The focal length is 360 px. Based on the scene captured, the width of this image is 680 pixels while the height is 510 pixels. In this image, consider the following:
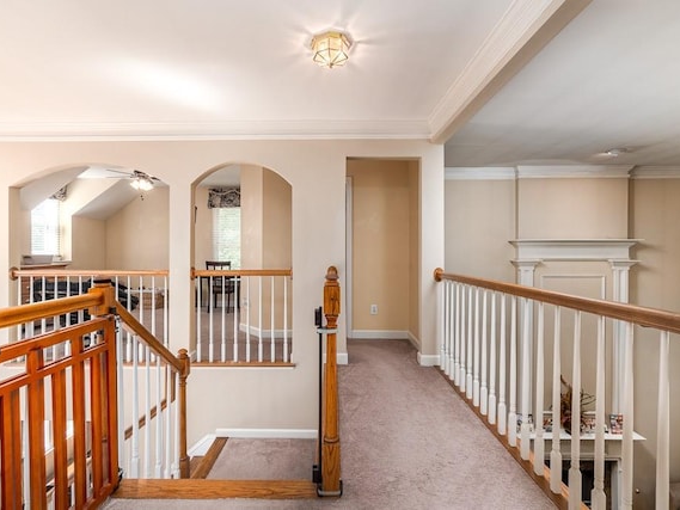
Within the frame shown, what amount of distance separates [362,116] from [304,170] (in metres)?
0.74

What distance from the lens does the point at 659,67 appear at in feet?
7.35

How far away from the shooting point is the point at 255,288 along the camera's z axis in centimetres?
474

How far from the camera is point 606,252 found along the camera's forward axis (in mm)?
4606

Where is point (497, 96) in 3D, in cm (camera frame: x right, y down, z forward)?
(118, -119, 269)

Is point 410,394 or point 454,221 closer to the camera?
point 410,394

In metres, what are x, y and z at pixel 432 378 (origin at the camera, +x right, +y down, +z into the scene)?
(0.78, 1.05, 3.06)

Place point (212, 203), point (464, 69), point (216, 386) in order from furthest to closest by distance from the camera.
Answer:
point (212, 203), point (216, 386), point (464, 69)

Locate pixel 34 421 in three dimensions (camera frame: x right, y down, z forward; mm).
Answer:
(-1092, 592, 1238)

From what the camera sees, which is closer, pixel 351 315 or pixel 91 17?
pixel 91 17

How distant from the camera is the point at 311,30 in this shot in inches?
77.5

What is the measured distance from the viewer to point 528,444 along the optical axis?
73.0 inches

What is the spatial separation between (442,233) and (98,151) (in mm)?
3463

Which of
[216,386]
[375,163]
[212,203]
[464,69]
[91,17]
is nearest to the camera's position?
[91,17]

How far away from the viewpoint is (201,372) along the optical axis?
3.41 metres

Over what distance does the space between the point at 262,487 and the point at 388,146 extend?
9.53ft

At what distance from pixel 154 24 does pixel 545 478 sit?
9.98 ft

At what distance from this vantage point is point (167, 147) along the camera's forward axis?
3.47 m

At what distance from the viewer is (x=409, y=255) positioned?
4316mm

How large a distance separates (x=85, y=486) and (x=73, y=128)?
3.26 m

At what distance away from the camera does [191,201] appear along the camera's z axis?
11.6ft

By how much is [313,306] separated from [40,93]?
112 inches

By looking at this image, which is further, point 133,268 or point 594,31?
point 133,268
